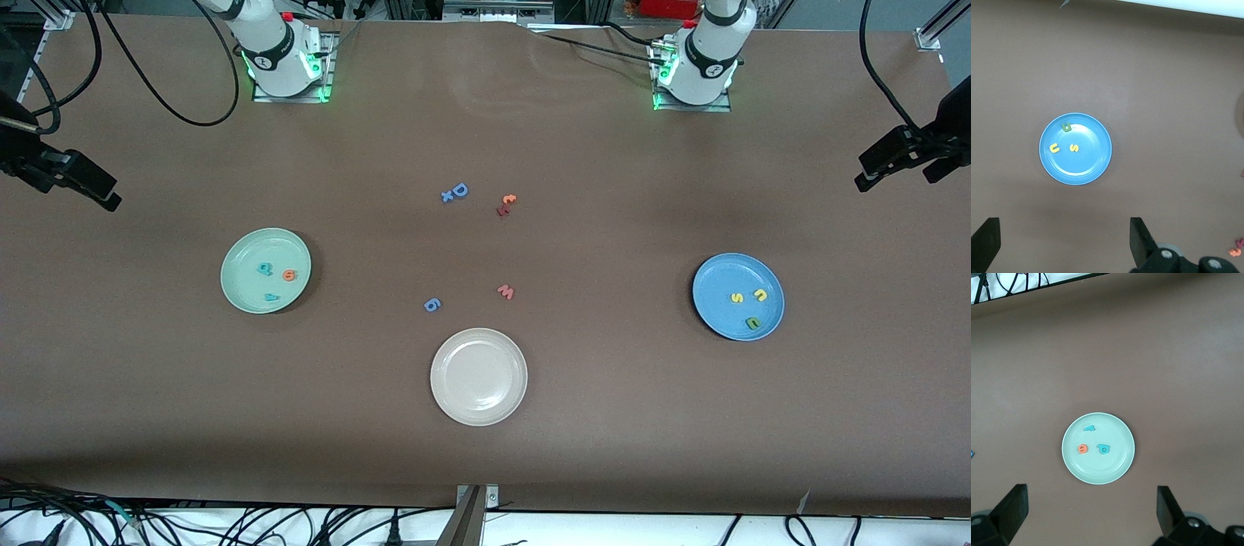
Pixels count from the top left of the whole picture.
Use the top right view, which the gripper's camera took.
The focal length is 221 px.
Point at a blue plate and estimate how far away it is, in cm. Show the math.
Pixel: (1089, 168)
Endpoints: (1039, 149), (1111, 149)
Apparent size = 1111 - 1039 = 72 px
Real size ~ 19.9 cm
Distance from the camera = focal length * real size / apparent size = 221 * 19.9 / 72 = 61.1 cm
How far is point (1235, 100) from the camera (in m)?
0.62
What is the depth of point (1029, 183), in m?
0.63
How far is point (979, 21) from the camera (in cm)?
62.2
